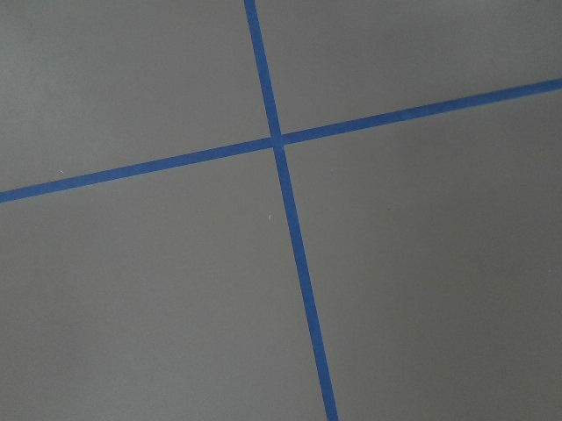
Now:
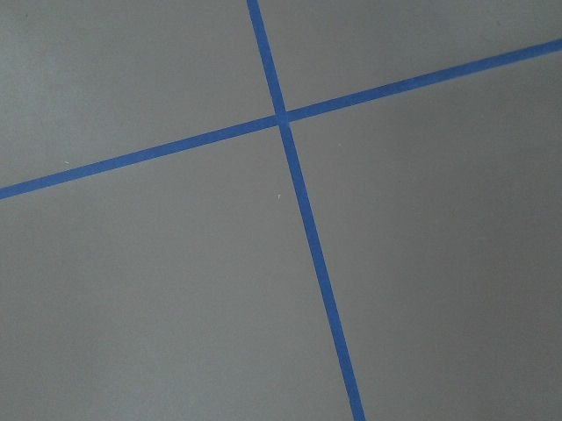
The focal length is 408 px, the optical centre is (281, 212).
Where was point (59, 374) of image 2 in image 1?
[40, 382]
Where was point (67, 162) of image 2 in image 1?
[62, 172]
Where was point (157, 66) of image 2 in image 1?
[157, 82]
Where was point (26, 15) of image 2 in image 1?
[31, 24]
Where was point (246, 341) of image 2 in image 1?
[229, 359]
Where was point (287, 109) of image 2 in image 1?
[282, 132]
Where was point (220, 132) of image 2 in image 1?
[216, 151]
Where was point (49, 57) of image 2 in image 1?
[51, 67]
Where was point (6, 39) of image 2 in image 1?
[9, 47]
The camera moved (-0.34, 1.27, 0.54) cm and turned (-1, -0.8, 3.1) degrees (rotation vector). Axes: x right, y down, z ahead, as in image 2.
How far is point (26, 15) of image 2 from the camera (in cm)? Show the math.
Same point in image 1: (31, 24)
Lens distortion: small
Corrected for the turn = (31, 24) rotated by (1, 0.8, -3.1) degrees = (27, 31)
Shift in y = 31 - 15 = 16 px
Pixels from centre = 31 - 212 = -181 px
Depth = (focal length * move down - pixels from centre * move ahead) / shift = (408 * 1.27 - (-181) * 0.54) / 16 = (518.16 - (-97.74)) / 16 = 615.9 / 16 = 38.5 cm
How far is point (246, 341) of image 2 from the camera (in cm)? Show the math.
Same point in image 1: (229, 359)
Lens distortion: small
Corrected for the turn = (229, 359) rotated by (1, 0.8, -3.1) degrees = (243, 353)
Shift in y = 353 - 341 = 12 px
Pixels from centre = 353 - 212 = 141 px
Depth = (focal length * move down - pixels from centre * move ahead) / shift = (408 * 1.27 - 141 * 0.54) / 12 = (518.16 - 76.14) / 12 = 442.02 / 12 = 36.8 cm
